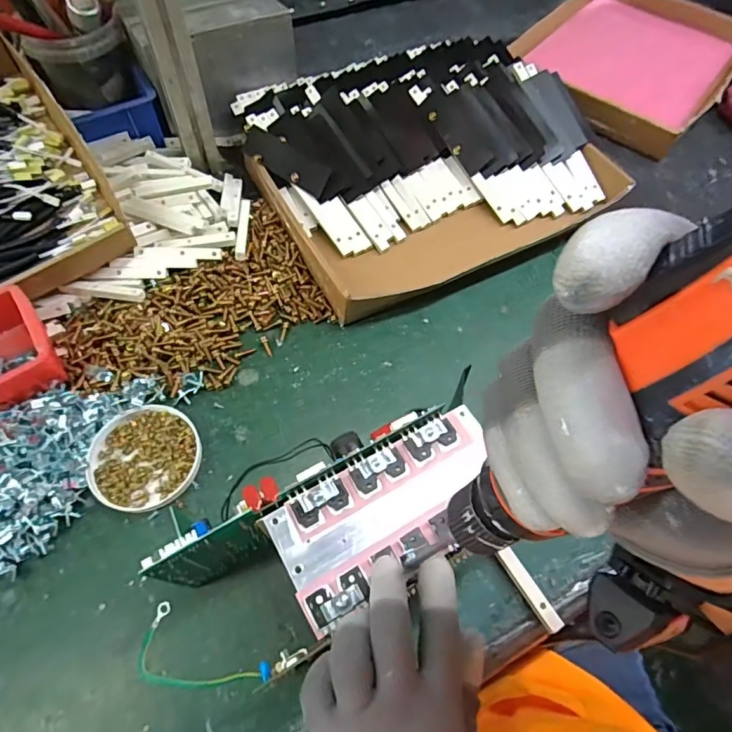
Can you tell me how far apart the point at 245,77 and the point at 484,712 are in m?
0.767

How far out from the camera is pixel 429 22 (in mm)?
880

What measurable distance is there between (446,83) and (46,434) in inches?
24.34

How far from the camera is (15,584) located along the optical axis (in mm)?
400

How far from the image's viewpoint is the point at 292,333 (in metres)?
0.526

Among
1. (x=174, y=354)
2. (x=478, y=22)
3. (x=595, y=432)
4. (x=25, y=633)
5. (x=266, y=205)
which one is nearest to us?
(x=595, y=432)

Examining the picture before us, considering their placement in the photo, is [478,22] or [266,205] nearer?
[266,205]

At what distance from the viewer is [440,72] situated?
64.9 centimetres

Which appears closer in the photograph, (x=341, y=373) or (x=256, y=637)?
(x=256, y=637)

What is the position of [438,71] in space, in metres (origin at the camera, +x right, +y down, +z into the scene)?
(0.099, -0.403, 0.653)

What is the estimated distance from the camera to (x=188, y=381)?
19.13 inches

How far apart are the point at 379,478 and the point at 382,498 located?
1.4 cm

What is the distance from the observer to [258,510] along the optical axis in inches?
12.87

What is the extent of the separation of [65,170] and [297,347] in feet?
1.051

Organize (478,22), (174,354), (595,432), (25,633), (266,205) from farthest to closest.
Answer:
(478,22) > (266,205) > (174,354) > (25,633) > (595,432)

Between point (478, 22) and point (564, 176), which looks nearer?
point (564, 176)

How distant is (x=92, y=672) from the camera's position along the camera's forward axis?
14.78 inches

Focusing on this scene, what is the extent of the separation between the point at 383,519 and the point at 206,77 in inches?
22.82

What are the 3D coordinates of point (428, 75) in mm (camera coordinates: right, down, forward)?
(85, -396, 650)

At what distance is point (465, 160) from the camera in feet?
2.010

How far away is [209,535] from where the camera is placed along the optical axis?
31.4 cm

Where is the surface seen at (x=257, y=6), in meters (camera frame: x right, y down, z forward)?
(-0.135, -0.450, 0.598)

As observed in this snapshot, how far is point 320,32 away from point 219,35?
33.6cm
